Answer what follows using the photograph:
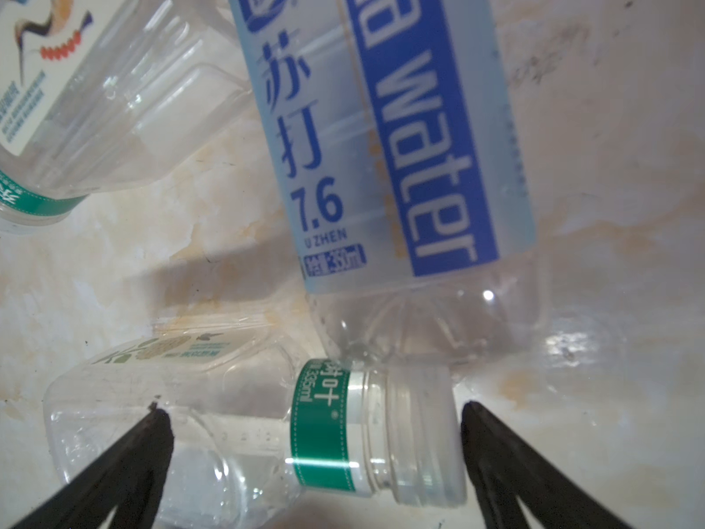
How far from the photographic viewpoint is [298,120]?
6.3 centimetres

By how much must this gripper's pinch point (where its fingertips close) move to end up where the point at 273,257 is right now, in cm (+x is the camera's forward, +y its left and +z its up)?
(4.0, 2.4, 5.0)

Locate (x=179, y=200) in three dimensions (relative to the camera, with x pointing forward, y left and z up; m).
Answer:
(0.140, 0.089, 0.031)

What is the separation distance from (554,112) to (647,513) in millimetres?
134

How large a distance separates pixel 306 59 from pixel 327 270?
1.68 inches

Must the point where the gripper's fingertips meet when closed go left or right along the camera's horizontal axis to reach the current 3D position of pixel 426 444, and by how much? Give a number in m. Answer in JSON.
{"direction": "right", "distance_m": 0.032}

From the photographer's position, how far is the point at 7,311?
197 mm

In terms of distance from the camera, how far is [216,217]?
5.40 inches

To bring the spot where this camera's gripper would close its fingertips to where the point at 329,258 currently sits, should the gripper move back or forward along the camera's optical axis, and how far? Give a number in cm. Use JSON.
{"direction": "back", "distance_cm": 2.6}

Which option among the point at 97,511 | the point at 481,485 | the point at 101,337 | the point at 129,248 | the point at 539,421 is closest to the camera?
the point at 97,511

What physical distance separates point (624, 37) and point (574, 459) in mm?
132

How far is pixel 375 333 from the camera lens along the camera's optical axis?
7.3 centimetres

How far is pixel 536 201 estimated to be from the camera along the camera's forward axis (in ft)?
0.354

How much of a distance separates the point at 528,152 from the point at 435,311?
0.072 metres

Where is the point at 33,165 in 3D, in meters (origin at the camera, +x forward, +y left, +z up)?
(0.087, 0.110, 0.032)

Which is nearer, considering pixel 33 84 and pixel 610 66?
pixel 33 84

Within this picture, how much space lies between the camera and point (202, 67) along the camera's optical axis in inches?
3.04

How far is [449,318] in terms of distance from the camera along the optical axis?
0.065 meters

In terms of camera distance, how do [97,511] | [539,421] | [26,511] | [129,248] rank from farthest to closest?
[26,511], [129,248], [539,421], [97,511]

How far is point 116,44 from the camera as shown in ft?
0.215

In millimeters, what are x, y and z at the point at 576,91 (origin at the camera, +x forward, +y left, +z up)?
(99, -68, 50)

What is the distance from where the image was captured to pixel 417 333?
2.70 inches

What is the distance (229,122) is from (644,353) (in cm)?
17.4

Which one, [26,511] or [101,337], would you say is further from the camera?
[26,511]

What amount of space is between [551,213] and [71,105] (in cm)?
15.3

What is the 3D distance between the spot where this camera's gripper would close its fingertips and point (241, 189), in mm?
95

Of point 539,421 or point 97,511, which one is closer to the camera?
point 97,511
